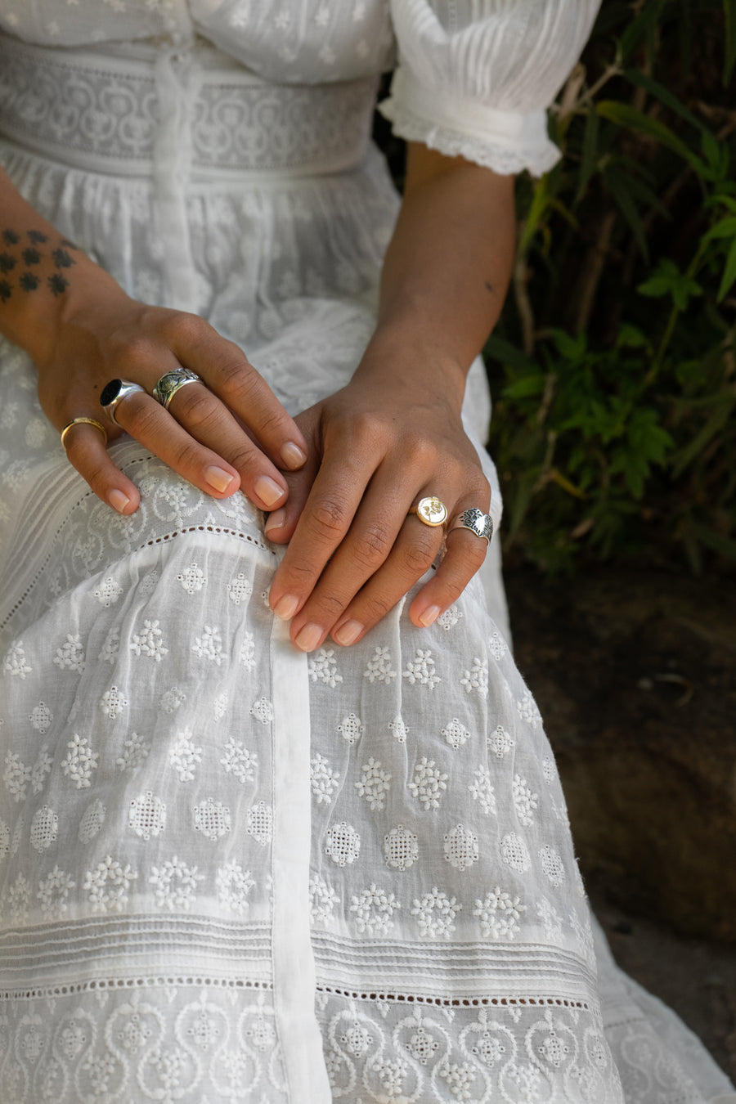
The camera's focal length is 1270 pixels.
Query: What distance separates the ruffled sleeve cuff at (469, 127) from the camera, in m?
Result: around 0.757 m
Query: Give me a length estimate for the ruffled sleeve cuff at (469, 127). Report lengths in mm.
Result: around 110 mm
